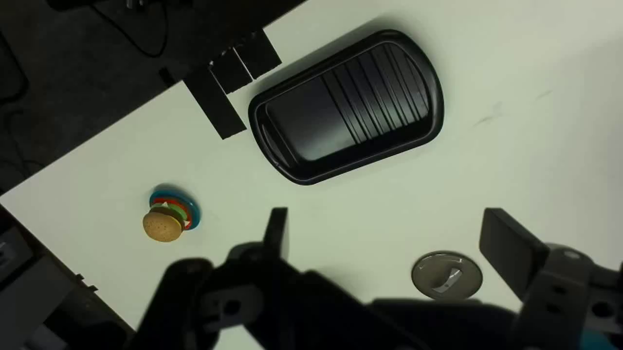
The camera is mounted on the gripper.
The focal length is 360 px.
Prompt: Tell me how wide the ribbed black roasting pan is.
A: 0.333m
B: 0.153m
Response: B: 0.153m

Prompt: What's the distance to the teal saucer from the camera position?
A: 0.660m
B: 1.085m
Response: A: 0.660m

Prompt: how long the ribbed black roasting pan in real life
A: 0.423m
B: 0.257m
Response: B: 0.257m

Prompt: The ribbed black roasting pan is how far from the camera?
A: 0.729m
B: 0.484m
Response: B: 0.484m

